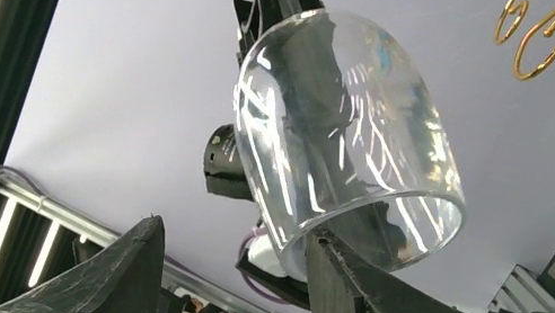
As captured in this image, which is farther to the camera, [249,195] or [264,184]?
[249,195]

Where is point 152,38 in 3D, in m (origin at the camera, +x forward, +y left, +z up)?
(0.832, 0.216, 0.202)

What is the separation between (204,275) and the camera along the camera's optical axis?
89.7cm

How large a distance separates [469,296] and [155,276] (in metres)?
0.847

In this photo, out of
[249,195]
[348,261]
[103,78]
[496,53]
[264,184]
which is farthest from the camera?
[103,78]

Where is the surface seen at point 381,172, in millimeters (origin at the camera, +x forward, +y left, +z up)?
(132, -27, -4)

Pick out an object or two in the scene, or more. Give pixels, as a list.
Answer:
- wine glass (336, 127)

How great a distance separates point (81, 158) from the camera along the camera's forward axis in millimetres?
879

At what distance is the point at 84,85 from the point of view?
0.856 metres

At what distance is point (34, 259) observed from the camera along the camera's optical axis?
339.7 cm

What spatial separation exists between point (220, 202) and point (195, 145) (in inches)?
4.33

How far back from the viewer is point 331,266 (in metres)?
0.104

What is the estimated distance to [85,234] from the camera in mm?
876

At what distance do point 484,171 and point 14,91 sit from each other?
8.457 feet

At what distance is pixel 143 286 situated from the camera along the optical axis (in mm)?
112

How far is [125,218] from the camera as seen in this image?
89.2 cm

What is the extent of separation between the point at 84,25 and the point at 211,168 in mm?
588

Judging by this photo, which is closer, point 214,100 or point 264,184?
point 264,184
